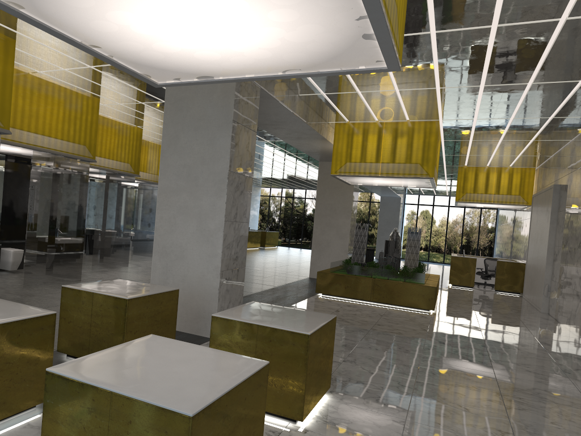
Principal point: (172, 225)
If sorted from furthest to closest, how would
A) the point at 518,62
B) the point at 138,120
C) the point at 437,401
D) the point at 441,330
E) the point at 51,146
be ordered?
the point at 138,120
the point at 51,146
the point at 441,330
the point at 518,62
the point at 437,401

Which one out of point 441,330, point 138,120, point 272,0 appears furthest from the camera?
point 138,120

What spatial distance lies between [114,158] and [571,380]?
49.2ft

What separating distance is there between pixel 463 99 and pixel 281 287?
8755 mm

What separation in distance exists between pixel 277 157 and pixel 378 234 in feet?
66.5

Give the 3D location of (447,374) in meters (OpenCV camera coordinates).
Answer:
(4.81, 2.63, 8.50)

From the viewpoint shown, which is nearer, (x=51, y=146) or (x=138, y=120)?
(x=51, y=146)

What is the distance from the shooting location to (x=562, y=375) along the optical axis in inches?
358

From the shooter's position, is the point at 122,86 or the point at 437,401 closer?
the point at 437,401

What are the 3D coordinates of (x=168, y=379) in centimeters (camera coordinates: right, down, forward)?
(-4, 118, 372)

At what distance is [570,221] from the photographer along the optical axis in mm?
15093

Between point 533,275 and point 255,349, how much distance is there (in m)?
19.2

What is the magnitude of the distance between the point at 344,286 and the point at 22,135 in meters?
11.2

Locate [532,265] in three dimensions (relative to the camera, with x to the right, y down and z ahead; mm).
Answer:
(14813, 1672, 19952)

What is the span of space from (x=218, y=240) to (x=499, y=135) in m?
12.3

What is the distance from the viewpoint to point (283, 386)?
5835 millimetres

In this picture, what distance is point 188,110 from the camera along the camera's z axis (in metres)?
10.1

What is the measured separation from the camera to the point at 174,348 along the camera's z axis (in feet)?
15.0

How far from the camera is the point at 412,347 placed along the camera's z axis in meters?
10.4

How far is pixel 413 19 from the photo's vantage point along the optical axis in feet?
25.8

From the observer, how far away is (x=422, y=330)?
40.1 ft

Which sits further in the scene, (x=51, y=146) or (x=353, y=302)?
(x=353, y=302)

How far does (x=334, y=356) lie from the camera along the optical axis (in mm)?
9089
